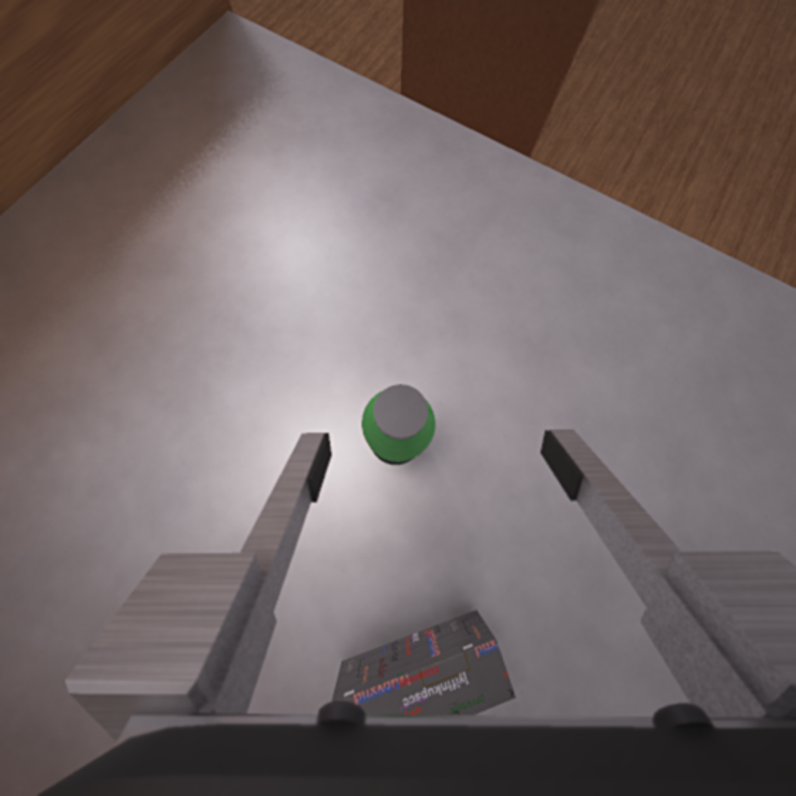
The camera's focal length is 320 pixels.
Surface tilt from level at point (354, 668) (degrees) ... 90
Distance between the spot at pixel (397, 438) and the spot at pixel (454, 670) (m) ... 0.177
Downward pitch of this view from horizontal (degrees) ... 76
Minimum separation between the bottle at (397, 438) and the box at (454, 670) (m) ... 0.137
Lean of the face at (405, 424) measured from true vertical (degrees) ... 90
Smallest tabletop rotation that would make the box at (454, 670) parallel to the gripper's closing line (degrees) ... 17
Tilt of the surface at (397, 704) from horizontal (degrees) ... 0
